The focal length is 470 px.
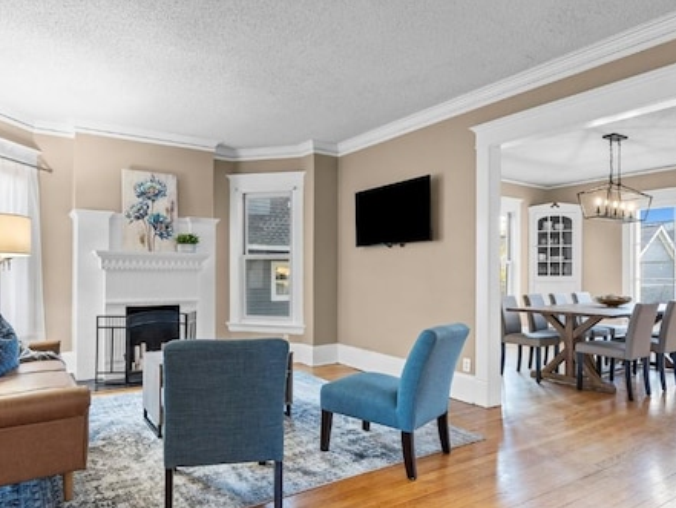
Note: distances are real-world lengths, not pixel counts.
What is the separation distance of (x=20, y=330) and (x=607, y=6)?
5.44 metres

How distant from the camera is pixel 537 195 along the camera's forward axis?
840 cm

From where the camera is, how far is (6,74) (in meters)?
3.55

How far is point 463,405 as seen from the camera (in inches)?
169

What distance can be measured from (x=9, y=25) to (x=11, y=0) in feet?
1.07

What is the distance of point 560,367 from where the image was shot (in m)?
6.11

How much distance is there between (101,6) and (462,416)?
12.9 feet

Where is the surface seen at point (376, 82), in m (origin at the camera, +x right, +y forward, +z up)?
(0.30, 4.05, 1.44)

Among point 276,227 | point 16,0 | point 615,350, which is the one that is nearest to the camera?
point 16,0

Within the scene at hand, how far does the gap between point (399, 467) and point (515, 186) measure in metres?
6.25

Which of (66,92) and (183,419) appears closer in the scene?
(183,419)

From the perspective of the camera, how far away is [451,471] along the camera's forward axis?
9.51ft

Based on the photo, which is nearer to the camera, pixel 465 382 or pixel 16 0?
pixel 16 0

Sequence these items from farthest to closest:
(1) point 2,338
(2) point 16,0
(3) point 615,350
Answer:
(3) point 615,350 > (1) point 2,338 > (2) point 16,0

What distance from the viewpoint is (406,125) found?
5.06m

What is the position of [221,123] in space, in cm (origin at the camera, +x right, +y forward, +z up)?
(-127, 497, 140)

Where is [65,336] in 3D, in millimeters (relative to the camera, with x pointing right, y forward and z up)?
(-2985, 4793, -906)

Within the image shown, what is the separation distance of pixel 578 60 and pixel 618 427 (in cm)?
276

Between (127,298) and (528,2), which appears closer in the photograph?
(528,2)

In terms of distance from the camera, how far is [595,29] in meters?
3.30

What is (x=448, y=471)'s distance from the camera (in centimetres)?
290

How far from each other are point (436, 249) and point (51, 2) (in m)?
3.70

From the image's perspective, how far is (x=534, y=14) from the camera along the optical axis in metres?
3.06
